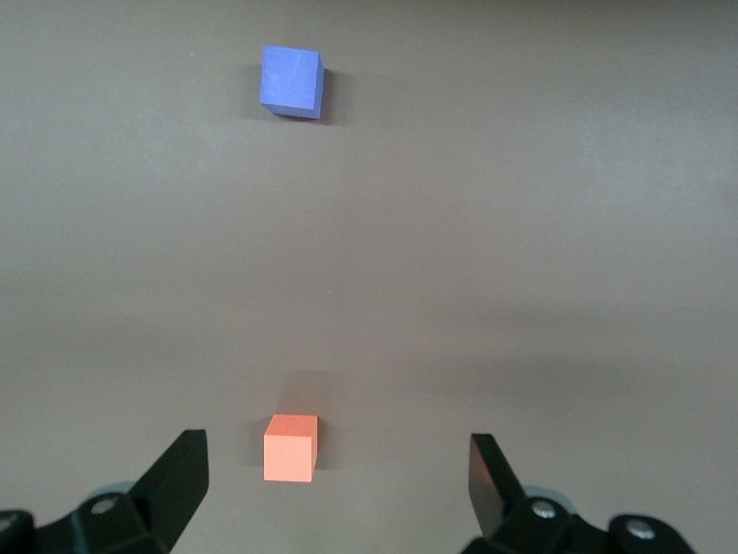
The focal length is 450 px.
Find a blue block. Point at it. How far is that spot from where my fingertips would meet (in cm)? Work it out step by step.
Where the fingertips would meet: pixel (342, 441), depth: about 16.4 cm
Blue block: pixel (293, 72), depth: about 48.1 cm
Forward = object depth - fingertip depth = 48.1 - 16.4 = 31.7 cm
Right of the fingertips: about -7.4 cm
Down from the fingertips: about -28.3 cm
Distance = sqrt(forward^2 + right^2 + down^2) = sqrt(31.7^2 + (-7.4)^2 + (-28.3)^2) = 43.1 cm
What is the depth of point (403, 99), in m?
0.542
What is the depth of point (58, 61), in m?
0.530
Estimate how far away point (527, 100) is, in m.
0.543
